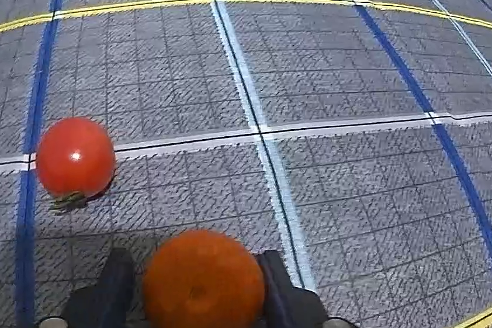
**Question:** From where this photo was taken, how far away is the orange at x=203, y=282? Round it. Tell me briefly.
**Answer:** 4 inches.

**Question:** Confirm or deny: the tomato at x=76, y=150 is wider than 2 inches.
**Answer:** No.

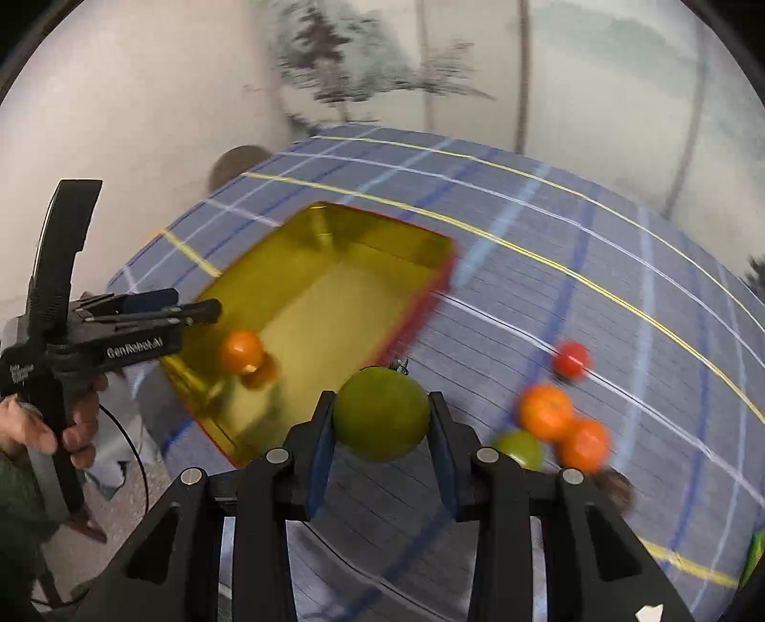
**Question:** From where this photo was taken, how far away is the green fruit at x=381, y=413? Round it. Tell me briefly.
**Answer:** 4 inches.

**Question:** Confirm or deny: the green fruit at x=381, y=413 is wider than 0.8 inches.
**Answer:** Yes.

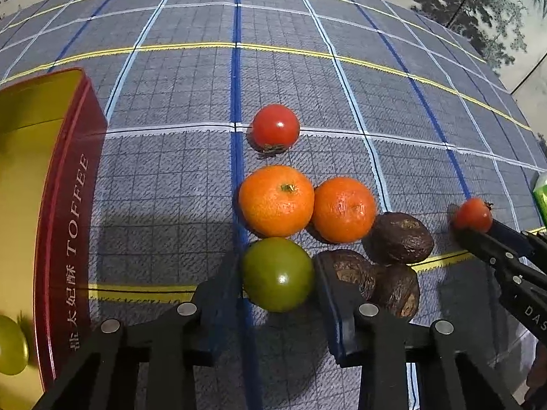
**Question:** From where this photo was taken, how far away is the red tomato at x=276, y=127? Round it. Tell me briefly.
**Answer:** 6 inches.

**Question:** Confirm or deny: the red tomato at x=276, y=127 is wider than 2 inches.
**Answer:** No.

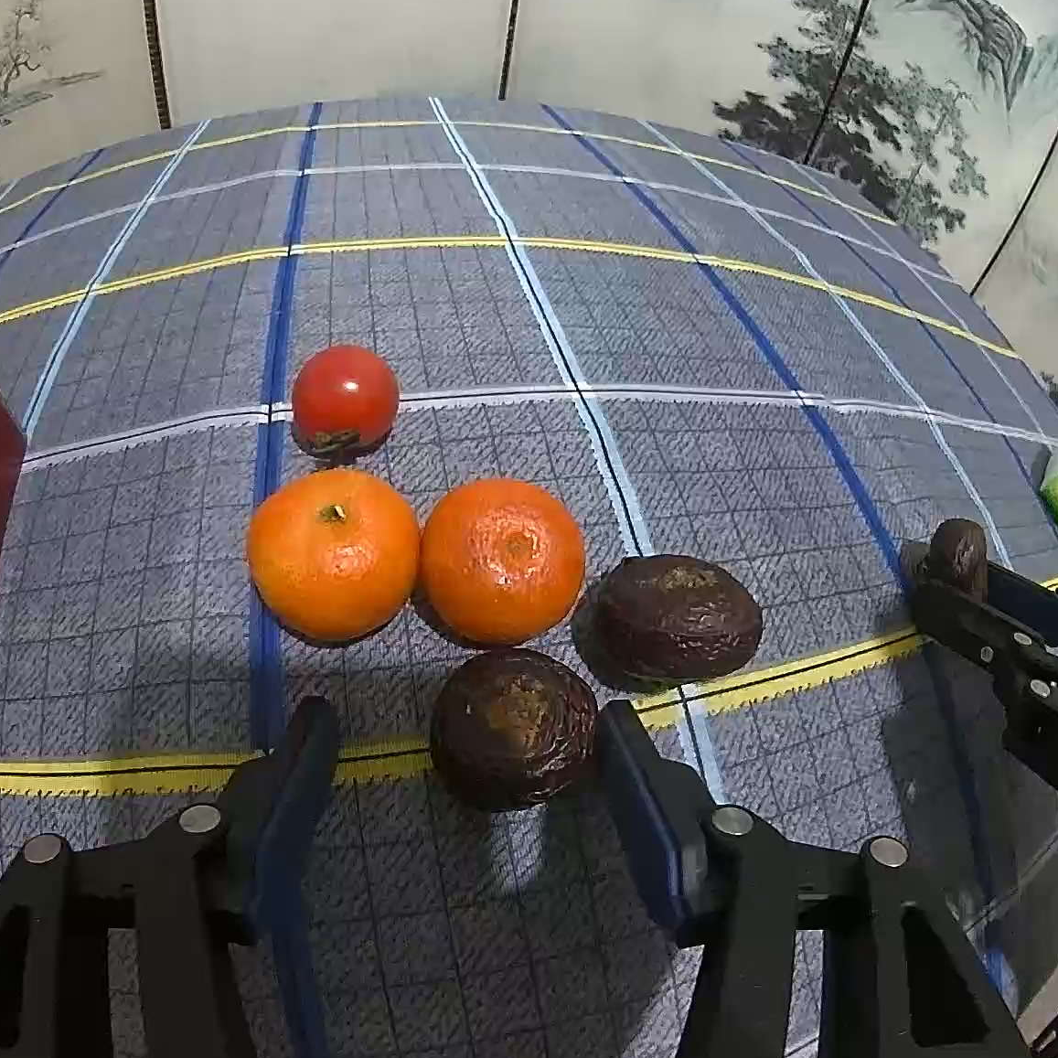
**Question:** From where this photo was taken, how far away is the dark wrinkled fruit at x=509, y=718? Round it. Tell me briefly.
**Answer:** 4 inches.

**Question:** Confirm or deny: the dark wrinkled fruit at x=509, y=718 is wider than 2 inches.
**Answer:** No.

